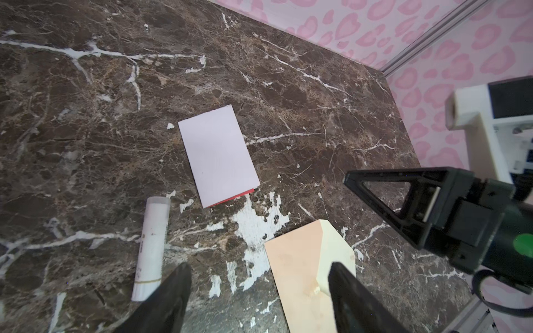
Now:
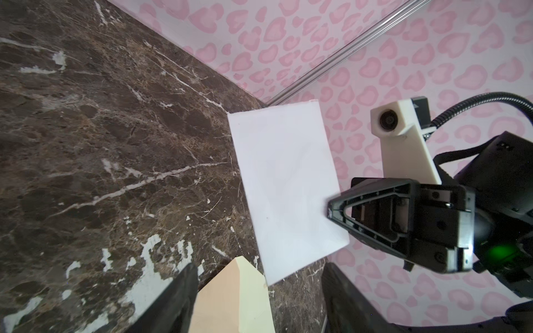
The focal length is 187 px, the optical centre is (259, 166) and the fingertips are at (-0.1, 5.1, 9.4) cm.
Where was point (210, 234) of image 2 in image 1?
[297, 193]
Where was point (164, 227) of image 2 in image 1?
[260, 178]
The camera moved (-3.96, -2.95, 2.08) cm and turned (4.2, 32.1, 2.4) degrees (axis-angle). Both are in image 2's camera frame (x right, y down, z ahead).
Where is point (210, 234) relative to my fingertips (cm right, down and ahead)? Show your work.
In image 1: (297, 193)
Lens distortion: small, but non-square pixels can throw off triangulation
Depth by eye ≈ 30.1 cm
Right of the camera ≈ -7.9 cm
Down from the camera ≈ 10.3 cm
From the fingertips = (right, down, depth) − fingertips = (-7.9, 10.3, 30.1) − (-0.1, 5.1, 9.4) = (-7.8, 5.2, 20.7) cm
Between the fingers? no
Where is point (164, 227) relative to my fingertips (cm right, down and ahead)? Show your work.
In image 1: (260, 178)
Lens distortion: small, but non-square pixels can throw off triangulation
Depth by eye ≈ 24.4 cm
Right of the camera ≈ -12.4 cm
Down from the camera ≈ 7.5 cm
From the fingertips = (right, down, depth) − fingertips = (-12.4, 7.5, 24.4) − (-0.1, 5.1, 9.4) = (-12.3, 2.4, 15.0) cm
Between the fingers? no
